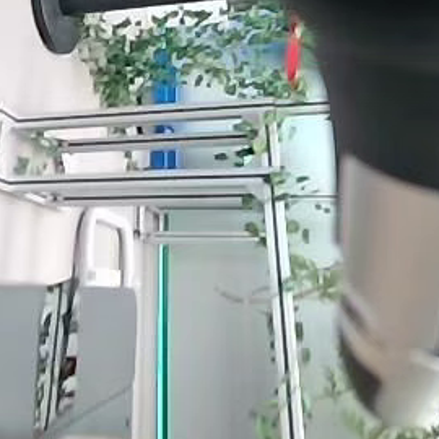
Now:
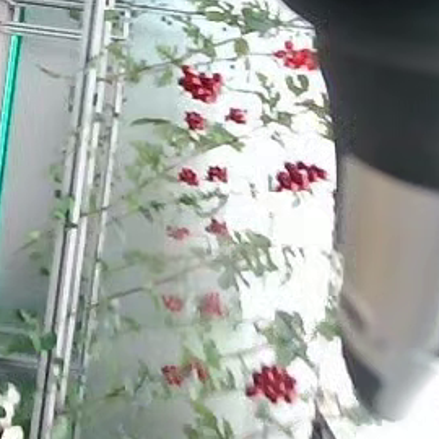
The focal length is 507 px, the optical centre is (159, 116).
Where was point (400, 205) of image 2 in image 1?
on the gripper
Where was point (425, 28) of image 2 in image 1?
on the gripper
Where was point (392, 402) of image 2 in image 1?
on the gripper
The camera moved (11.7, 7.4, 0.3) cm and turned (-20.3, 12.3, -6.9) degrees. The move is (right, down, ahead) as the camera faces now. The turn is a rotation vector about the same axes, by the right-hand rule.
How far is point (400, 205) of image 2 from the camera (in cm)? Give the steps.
In image 1: it moves with the camera, so can't triangulate
Estimated depth ≈ 7.4 cm
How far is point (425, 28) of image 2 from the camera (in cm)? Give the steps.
In image 1: it moves with the camera, so can't triangulate
Estimated depth ≈ 5.9 cm
